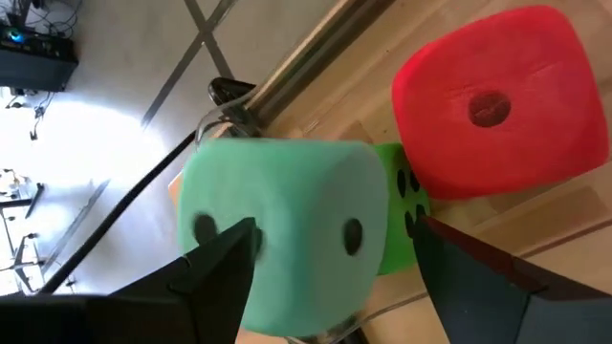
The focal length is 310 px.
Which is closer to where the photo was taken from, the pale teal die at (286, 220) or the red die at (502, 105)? The pale teal die.
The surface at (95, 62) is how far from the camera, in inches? 94.7 inches.
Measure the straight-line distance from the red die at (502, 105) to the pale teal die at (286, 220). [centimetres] 10.8 centimetres.
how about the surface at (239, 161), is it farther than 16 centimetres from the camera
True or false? False.
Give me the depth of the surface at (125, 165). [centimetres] 226.0 centimetres.
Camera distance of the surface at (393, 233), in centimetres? 17.2 centimetres.
